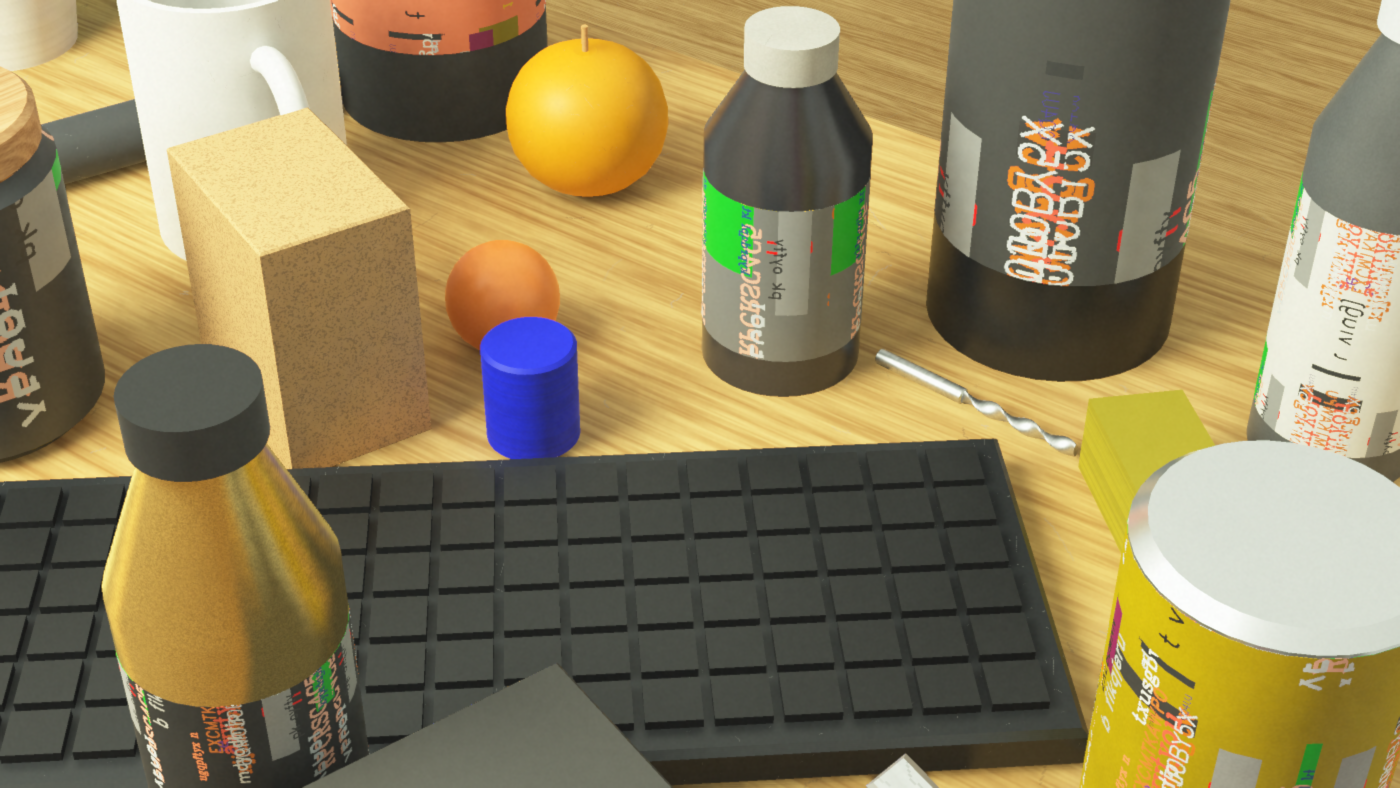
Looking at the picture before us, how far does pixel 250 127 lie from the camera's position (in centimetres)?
65.0

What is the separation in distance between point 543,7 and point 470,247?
0.125 m

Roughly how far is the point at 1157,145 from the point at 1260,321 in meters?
0.112

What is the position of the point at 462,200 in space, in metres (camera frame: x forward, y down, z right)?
(0.781, -0.076, -0.093)

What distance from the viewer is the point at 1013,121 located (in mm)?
638

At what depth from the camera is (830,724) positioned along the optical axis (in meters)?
0.543

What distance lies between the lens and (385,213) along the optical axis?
61.0 centimetres

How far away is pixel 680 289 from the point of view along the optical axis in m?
0.733

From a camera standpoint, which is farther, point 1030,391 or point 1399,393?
point 1030,391

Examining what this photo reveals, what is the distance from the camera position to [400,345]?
2.098 feet

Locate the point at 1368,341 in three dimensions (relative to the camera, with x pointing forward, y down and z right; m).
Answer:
(0.607, -0.016, 0.203)

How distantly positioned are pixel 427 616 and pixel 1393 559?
26.6 cm

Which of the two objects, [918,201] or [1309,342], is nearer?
[1309,342]

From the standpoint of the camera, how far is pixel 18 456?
25.62 inches

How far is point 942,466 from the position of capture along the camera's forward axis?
0.626 m

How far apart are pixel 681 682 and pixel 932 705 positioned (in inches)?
2.72

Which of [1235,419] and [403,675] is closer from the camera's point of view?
[403,675]

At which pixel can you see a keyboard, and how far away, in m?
[630,594], 0.584 m
